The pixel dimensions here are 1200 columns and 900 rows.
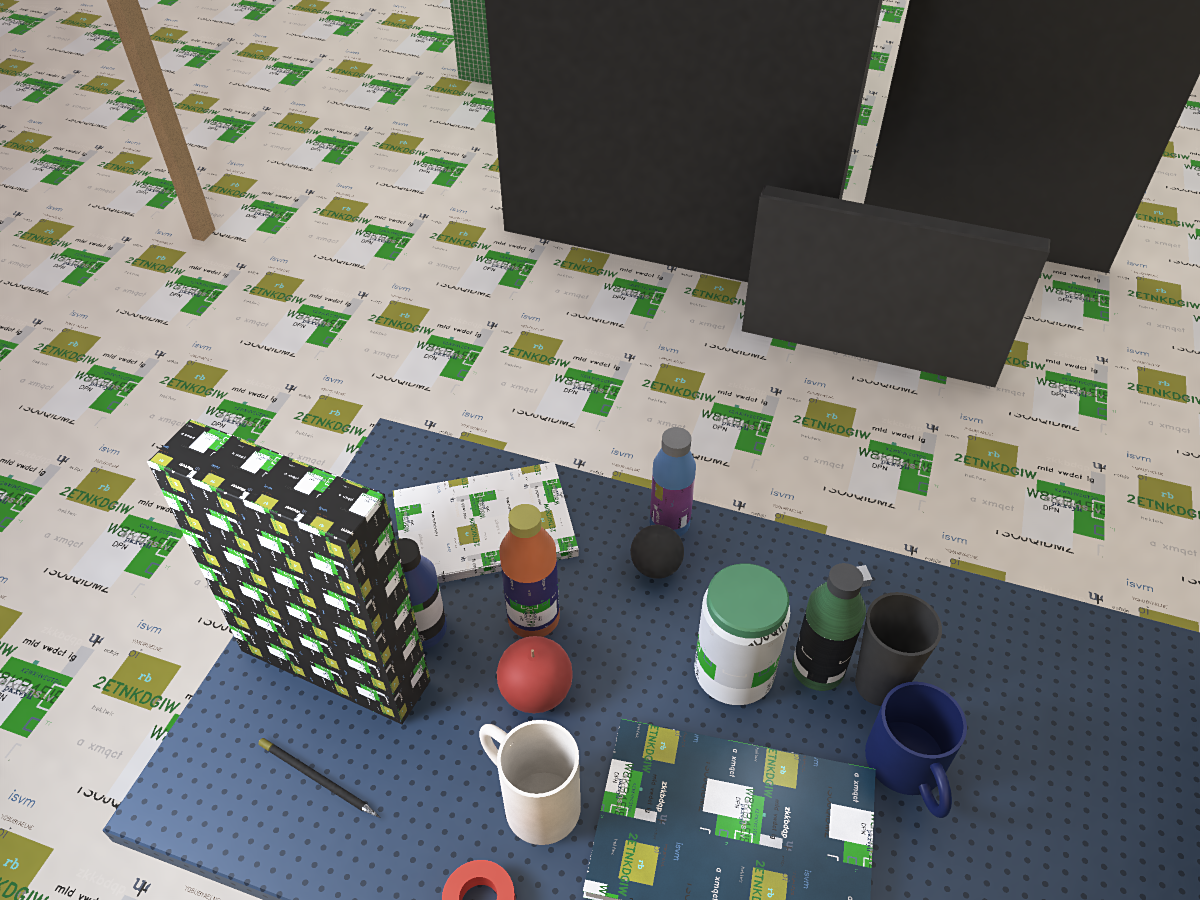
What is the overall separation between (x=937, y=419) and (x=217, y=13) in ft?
8.822

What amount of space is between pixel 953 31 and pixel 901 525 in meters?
1.072

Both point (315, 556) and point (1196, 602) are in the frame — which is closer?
point (315, 556)

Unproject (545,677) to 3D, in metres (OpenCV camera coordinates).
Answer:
(-0.050, 0.210, 0.948)

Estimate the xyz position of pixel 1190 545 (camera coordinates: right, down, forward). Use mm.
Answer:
(1106, 179, 1923)

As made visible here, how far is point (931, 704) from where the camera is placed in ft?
3.092

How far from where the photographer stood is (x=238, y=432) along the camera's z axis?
6.950 ft

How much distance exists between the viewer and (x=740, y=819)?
905 millimetres

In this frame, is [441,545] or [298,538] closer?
[298,538]

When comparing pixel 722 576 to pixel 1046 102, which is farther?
pixel 1046 102

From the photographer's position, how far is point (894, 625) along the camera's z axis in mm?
979

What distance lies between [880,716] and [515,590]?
1.160 feet

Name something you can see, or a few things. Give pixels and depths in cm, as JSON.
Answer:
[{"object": "cup", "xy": [901, 633], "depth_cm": 98.2}, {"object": "jar", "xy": [741, 633], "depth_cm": 90.2}]

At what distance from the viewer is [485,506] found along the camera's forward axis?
1.144 meters

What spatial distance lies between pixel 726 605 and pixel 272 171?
7.456 feet

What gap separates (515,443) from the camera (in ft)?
6.880

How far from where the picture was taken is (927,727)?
0.968 metres

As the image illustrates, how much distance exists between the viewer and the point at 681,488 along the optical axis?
106.9 centimetres
